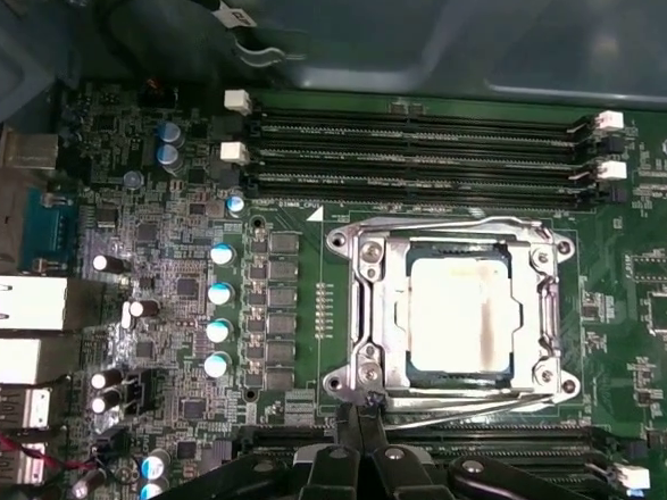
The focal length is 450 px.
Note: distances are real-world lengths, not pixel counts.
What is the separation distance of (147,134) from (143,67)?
28 millimetres

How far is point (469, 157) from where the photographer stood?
0.188 m

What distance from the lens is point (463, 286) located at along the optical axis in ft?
0.578

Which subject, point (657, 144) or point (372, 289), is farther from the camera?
point (657, 144)

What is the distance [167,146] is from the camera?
173 mm

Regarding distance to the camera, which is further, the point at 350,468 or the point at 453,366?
the point at 453,366

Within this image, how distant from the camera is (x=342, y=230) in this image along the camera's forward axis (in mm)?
182

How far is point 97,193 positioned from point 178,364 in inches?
2.95

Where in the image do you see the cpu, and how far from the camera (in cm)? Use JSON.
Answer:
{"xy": [460, 314], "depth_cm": 17.5}

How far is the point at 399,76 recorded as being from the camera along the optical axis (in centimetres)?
18.4

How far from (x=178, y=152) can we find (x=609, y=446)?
19.8 cm

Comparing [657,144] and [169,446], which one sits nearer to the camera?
[169,446]

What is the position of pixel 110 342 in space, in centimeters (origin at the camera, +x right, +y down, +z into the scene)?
(-8.5, 3.6, 17.1)

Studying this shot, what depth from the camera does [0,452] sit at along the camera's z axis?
0.490ft

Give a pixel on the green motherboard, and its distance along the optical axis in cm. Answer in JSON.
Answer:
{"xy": [172, 253], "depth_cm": 17.7}

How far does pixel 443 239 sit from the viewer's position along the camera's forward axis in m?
0.181

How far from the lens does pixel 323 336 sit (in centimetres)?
17.7

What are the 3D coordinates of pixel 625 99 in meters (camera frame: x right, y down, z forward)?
(0.126, -0.065, 0.193)

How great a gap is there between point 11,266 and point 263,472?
11.9 centimetres
